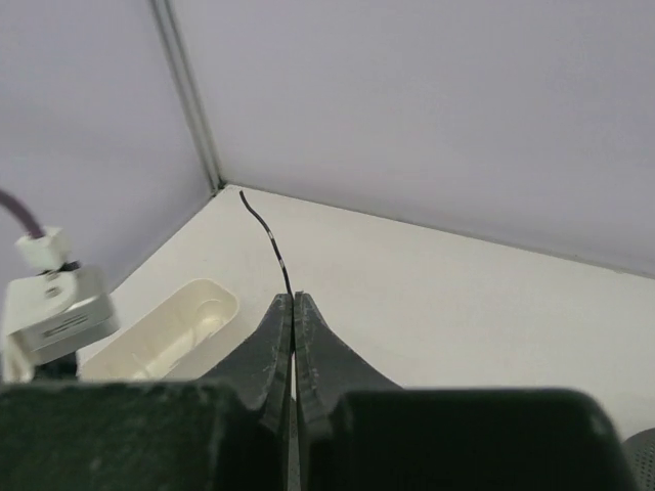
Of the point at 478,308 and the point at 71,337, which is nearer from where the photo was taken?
the point at 71,337

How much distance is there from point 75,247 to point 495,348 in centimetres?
65.3

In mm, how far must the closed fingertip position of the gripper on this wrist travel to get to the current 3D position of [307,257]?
583

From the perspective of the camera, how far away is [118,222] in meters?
0.76

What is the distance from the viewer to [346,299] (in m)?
0.65

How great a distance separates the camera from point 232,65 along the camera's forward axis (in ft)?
2.44

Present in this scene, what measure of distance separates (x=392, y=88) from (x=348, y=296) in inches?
12.12

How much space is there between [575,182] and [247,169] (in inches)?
22.50

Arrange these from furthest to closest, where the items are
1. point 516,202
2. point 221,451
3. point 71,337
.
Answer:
point 516,202
point 71,337
point 221,451

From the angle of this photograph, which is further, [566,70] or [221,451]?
[566,70]

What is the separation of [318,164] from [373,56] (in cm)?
22.2

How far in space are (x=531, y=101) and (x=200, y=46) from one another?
0.53 metres

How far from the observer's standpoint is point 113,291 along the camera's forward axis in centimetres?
76.5

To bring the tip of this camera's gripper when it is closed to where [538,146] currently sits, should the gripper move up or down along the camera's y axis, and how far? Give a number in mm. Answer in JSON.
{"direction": "up", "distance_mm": 151}

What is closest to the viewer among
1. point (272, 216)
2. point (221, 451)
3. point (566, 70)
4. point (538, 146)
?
point (221, 451)

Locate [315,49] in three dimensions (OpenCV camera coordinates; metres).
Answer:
(-0.019, -0.291, 0.656)

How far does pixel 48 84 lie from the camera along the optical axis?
597 millimetres

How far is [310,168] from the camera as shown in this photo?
811 mm

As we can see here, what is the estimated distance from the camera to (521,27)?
0.53m

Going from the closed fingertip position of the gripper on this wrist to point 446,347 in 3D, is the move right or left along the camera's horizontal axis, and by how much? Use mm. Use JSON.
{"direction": "right", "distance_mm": 163}

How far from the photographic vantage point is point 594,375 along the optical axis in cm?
53.0

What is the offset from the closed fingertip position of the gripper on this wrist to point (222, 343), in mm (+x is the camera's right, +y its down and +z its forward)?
(-120, 103, 394)

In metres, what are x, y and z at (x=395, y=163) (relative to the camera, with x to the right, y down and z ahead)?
(0.108, -0.133, 0.722)

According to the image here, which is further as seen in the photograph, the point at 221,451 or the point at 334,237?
the point at 334,237

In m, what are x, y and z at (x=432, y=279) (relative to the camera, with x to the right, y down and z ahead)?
(0.154, 0.051, 0.667)

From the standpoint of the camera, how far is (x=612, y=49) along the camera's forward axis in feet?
1.66

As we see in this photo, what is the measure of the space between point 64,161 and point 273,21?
0.38 metres
